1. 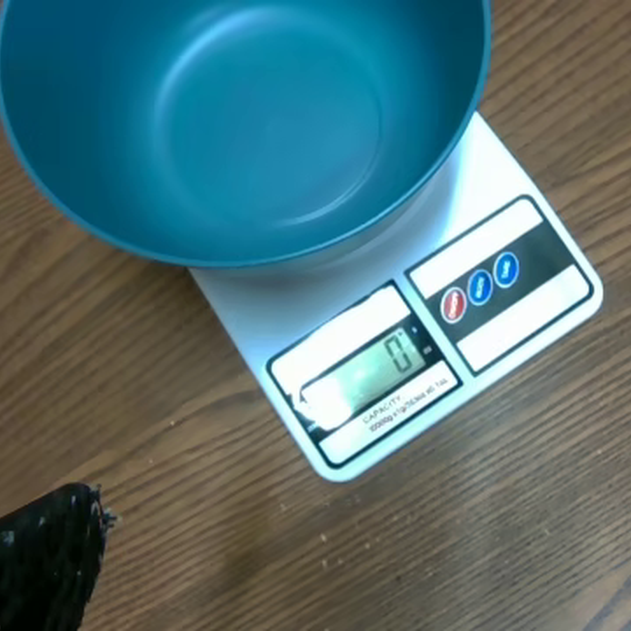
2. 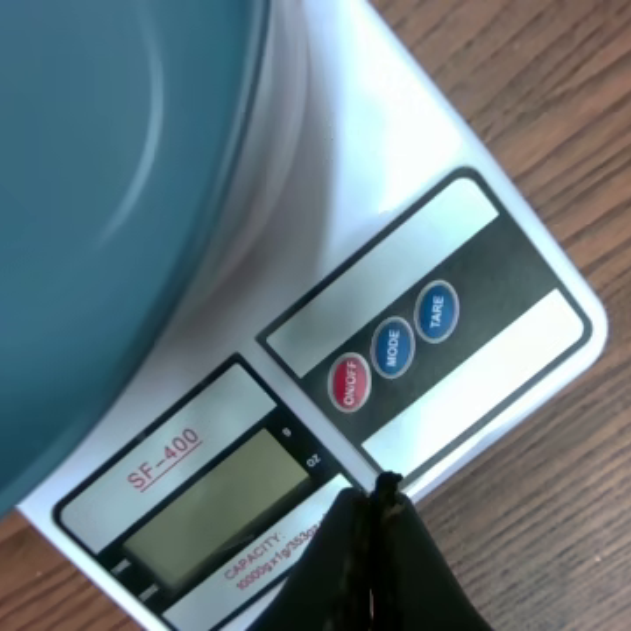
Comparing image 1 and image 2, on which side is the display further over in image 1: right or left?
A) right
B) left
A

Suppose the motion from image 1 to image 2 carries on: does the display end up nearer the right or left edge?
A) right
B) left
B

